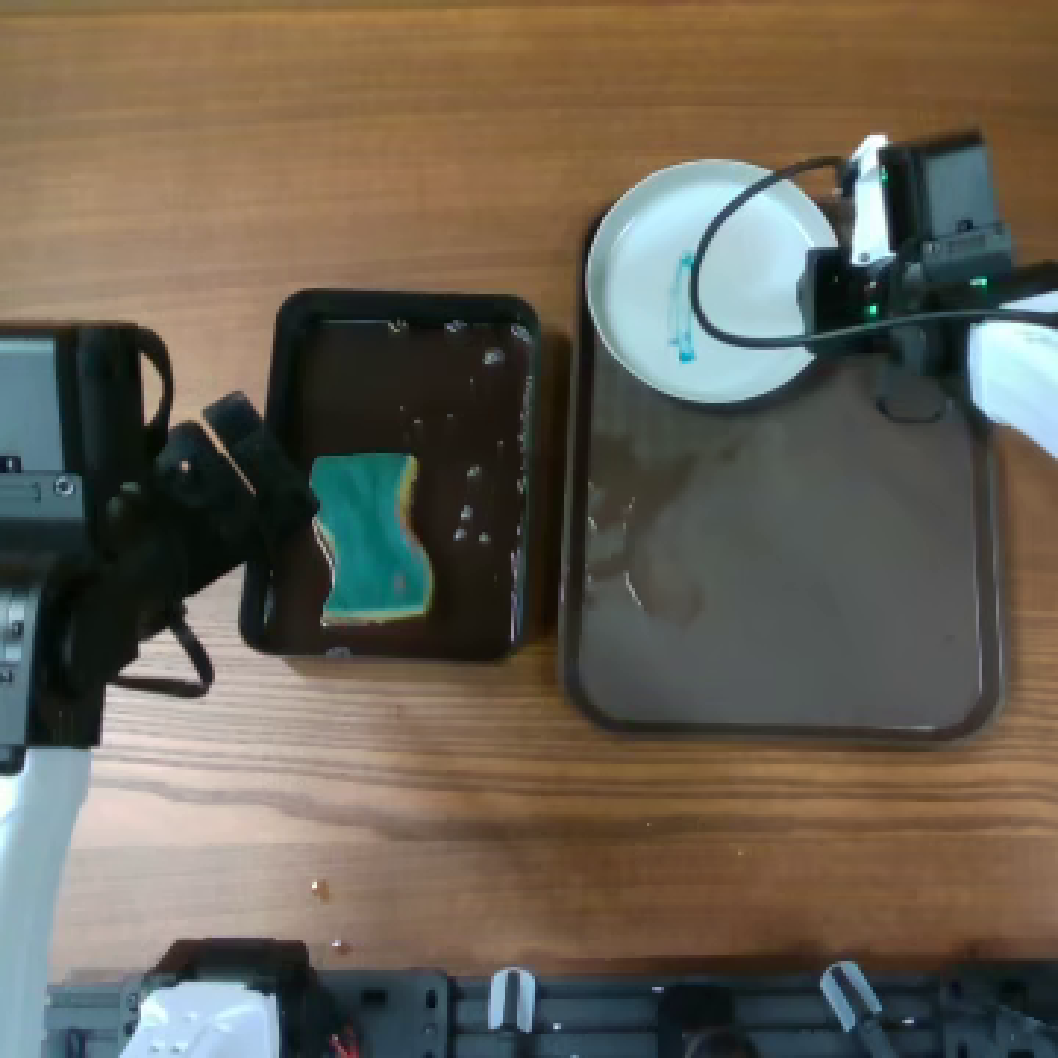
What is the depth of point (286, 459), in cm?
60.9
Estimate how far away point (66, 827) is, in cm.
43.8
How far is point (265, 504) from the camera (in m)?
0.612
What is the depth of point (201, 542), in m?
0.590
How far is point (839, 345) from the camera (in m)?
0.862
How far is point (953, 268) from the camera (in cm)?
73.8
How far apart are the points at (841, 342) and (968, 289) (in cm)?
17.1
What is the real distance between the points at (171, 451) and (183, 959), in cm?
28.3
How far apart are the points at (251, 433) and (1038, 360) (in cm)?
36.5
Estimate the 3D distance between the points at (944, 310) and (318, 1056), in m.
0.521
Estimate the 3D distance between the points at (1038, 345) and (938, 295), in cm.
8.8
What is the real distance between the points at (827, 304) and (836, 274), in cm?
1.9
